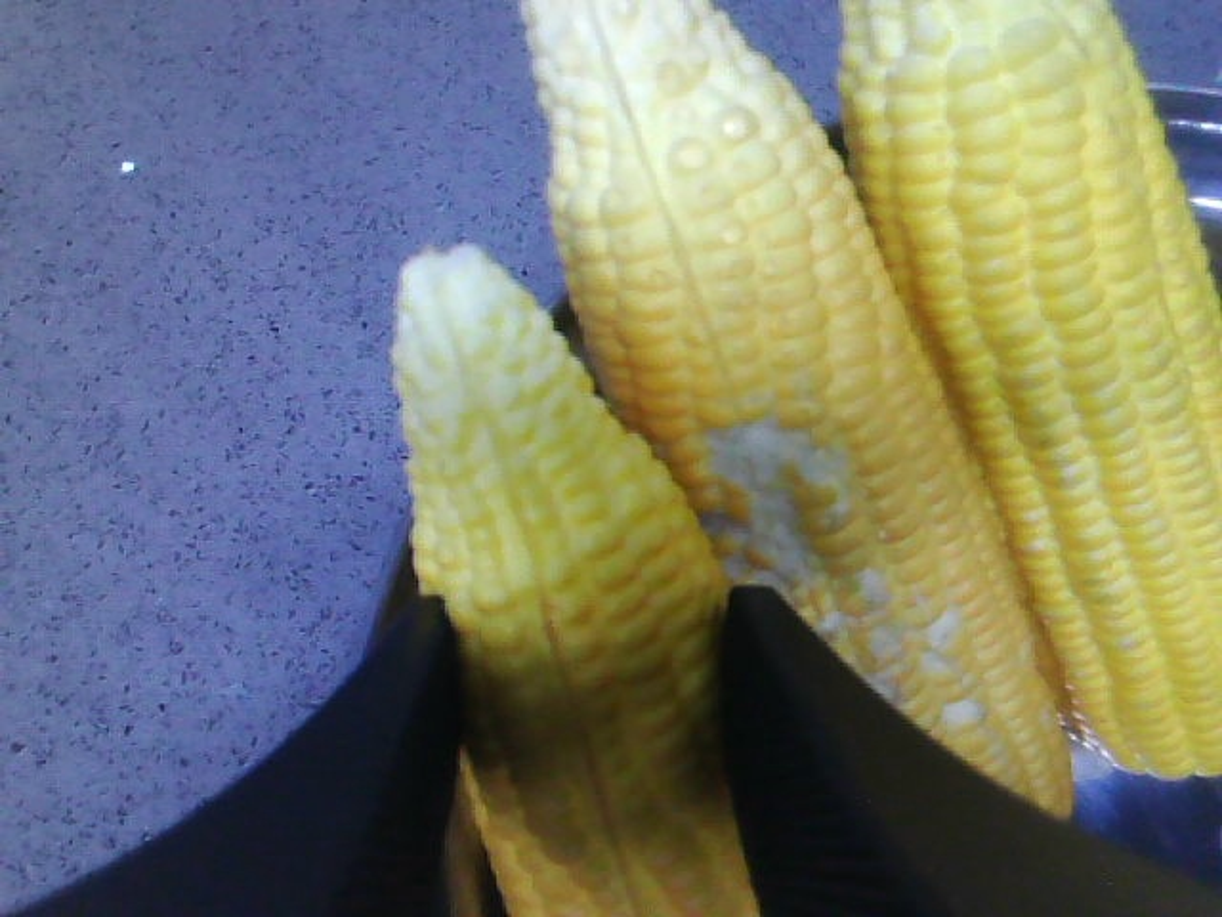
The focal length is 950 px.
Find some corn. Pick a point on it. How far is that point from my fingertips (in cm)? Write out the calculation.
Where the fingertips would meet: pixel (591, 654), depth ≈ 12.0 cm
Corn: pixel (566, 554), depth ≈ 10.9 cm
Ahead = object depth - fingertip depth = 10.9 - 12.0 = -1.1 cm
Right of the fingertips ≈ -0.3 cm
Down from the fingertips ≈ -1.4 cm
Distance = √(ahead² + right² + down²) = √((-1.1)² + (-0.3)² + (-1.4)²) = 1.8 cm
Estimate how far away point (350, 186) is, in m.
0.33
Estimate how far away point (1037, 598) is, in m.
0.16
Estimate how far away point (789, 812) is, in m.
0.09
